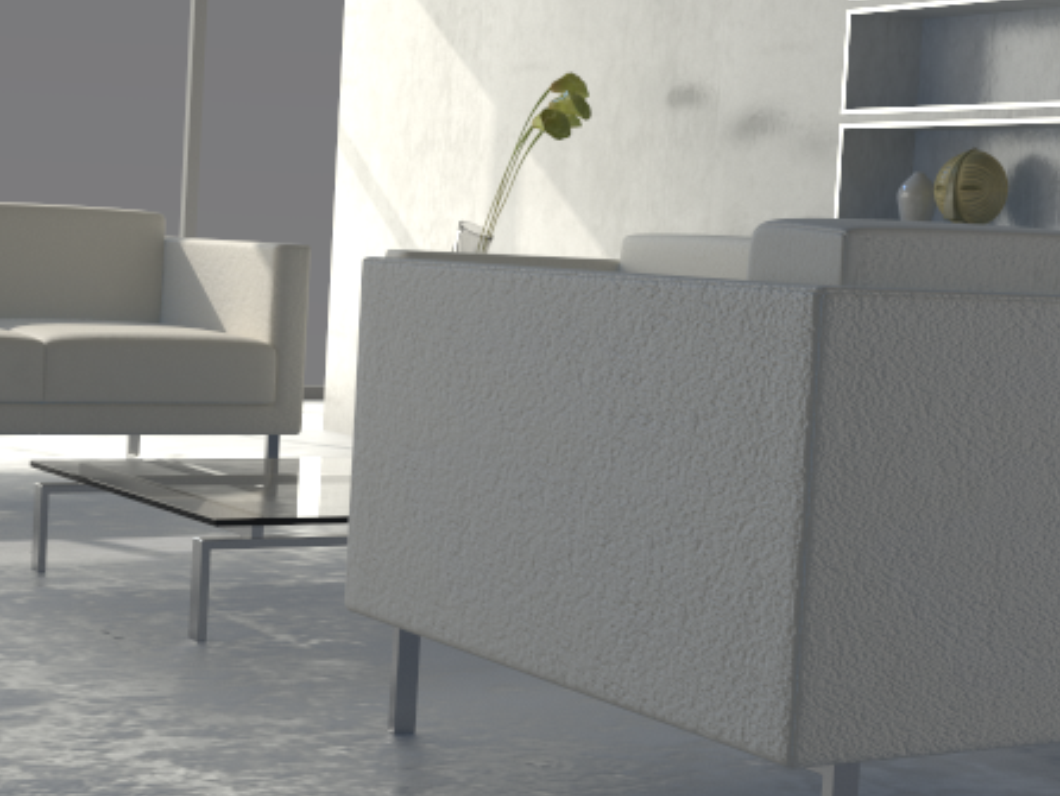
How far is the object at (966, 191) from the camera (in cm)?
447.5
